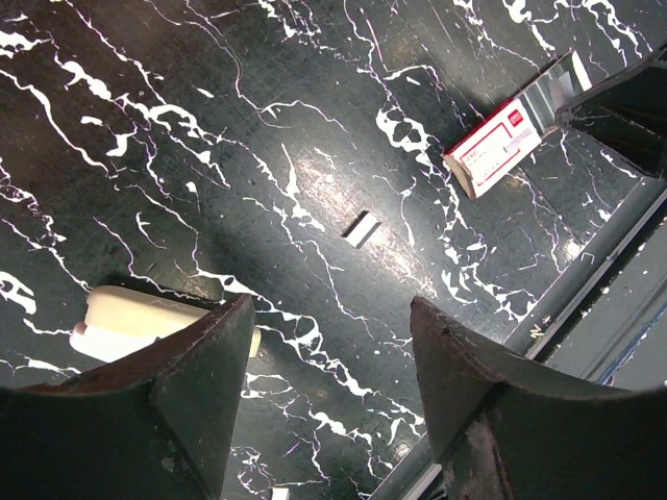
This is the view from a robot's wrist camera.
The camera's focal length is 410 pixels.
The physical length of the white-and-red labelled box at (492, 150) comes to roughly 69 millimetres.
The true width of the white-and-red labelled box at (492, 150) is 40 millimetres.
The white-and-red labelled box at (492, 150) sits 294 millimetres from the camera.
